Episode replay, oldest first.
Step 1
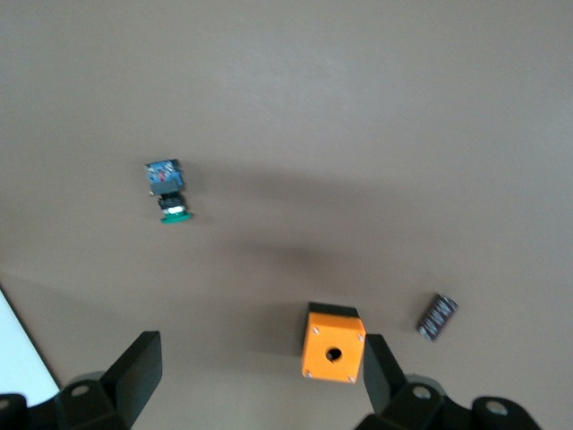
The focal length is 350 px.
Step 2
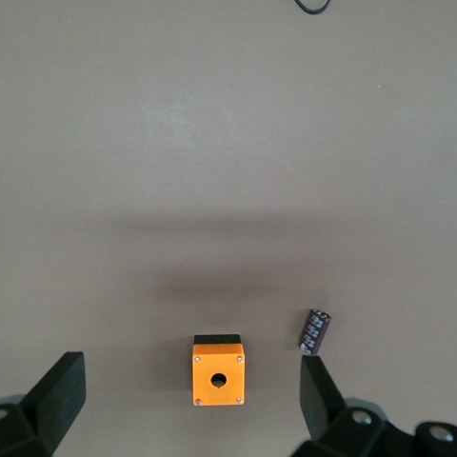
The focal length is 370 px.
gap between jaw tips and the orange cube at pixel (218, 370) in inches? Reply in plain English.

Roughly 14.6 inches.

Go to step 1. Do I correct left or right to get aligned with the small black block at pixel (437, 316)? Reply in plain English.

The answer is right.

